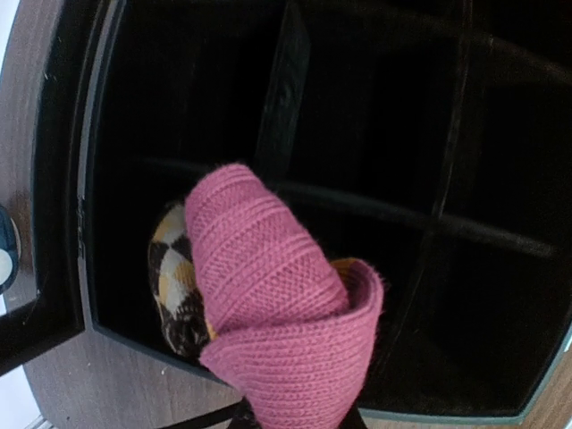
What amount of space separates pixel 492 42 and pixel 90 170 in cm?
18.9

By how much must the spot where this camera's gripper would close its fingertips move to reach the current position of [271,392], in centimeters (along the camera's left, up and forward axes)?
(0.6, 1.5, -3.3)

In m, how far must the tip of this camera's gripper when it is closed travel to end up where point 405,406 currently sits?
0.064

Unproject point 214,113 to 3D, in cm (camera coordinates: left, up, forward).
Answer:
(4.9, 6.9, 17.5)

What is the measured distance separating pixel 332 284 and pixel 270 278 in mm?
15

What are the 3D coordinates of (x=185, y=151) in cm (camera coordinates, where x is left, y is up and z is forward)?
(7.0, 4.6, 18.2)

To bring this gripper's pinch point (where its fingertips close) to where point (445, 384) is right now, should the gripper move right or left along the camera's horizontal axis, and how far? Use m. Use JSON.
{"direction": "right", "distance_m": 0.078}

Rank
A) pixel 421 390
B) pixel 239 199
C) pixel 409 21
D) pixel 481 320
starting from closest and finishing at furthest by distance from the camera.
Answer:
pixel 239 199
pixel 409 21
pixel 421 390
pixel 481 320

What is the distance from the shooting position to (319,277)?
0.220ft

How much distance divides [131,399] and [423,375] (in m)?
0.282

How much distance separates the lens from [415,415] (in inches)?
4.41

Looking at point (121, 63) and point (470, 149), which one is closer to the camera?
point (121, 63)

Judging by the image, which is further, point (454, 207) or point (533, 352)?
point (454, 207)

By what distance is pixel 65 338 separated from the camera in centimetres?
11.8

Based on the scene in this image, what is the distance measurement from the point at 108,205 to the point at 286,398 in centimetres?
12.1

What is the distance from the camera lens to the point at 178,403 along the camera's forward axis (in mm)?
233

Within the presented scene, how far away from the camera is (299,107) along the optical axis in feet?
0.539

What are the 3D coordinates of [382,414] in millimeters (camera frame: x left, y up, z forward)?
(-40, -86, 114)

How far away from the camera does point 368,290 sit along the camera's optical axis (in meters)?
0.070

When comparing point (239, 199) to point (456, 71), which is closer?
point (239, 199)

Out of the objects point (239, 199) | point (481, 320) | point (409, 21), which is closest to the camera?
point (239, 199)

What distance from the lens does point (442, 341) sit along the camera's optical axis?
16.6 centimetres

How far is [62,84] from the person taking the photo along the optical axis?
0.099m

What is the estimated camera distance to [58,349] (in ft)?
0.854

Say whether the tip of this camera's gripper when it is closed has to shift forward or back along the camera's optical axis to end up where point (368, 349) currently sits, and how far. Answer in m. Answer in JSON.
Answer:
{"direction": "back", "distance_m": 0.027}

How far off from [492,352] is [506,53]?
6.18 inches
